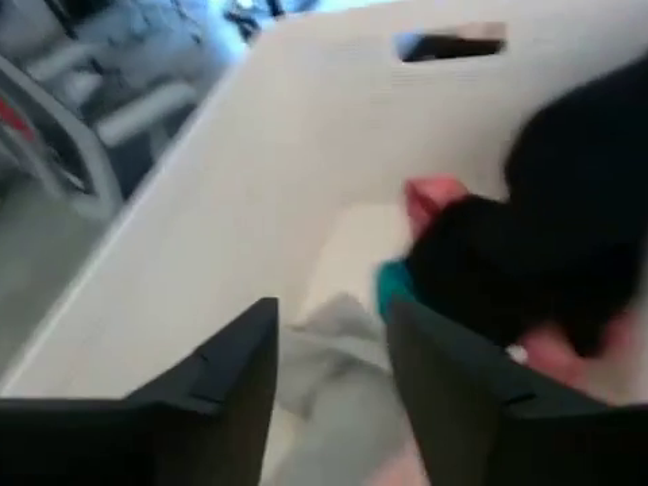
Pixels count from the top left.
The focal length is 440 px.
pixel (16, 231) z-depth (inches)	77.1
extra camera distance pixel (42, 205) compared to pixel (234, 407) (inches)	78.1
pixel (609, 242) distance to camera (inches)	7.7
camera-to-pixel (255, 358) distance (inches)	3.0
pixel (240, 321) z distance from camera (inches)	3.5
